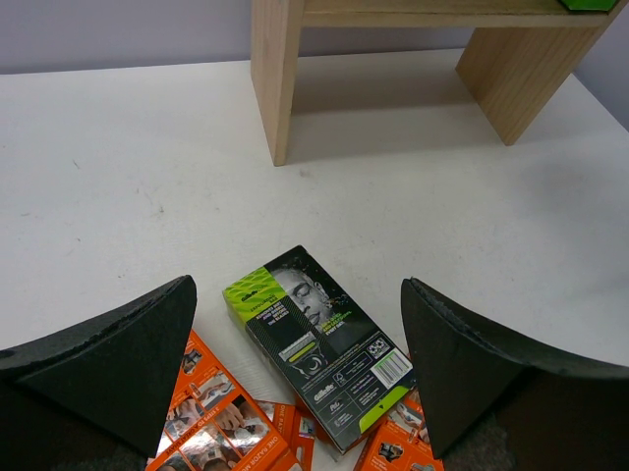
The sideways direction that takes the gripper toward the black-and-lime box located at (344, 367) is right.
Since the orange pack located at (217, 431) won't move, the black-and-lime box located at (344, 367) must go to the left in the image to meet it.
